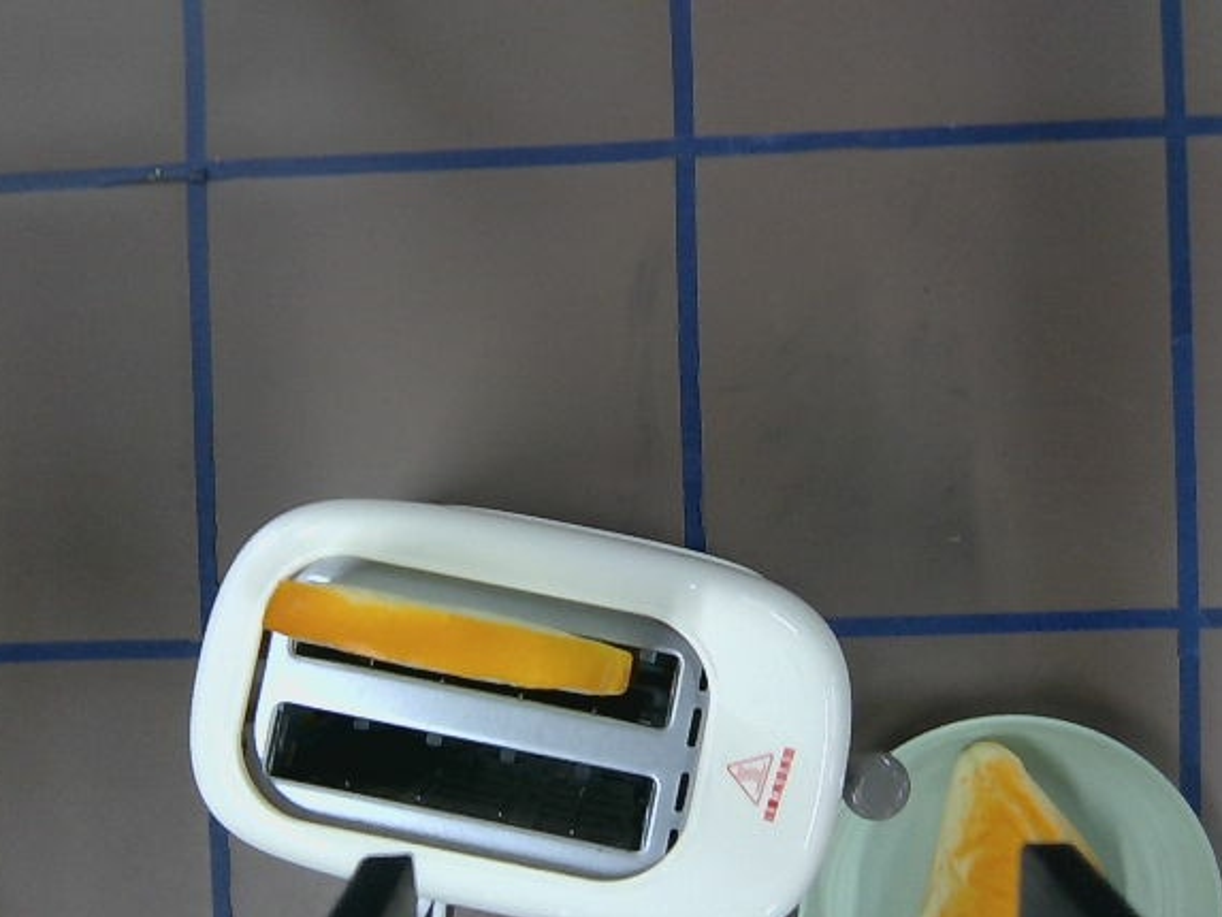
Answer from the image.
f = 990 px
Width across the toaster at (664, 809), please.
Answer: Something like 13.1 centimetres.
